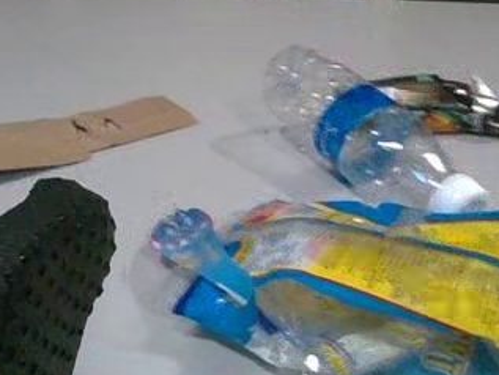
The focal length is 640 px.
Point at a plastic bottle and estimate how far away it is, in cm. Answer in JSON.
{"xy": [377, 142], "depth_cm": 32.9}
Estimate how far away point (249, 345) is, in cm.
22.5
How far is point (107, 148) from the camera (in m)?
0.39
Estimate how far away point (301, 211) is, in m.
0.27
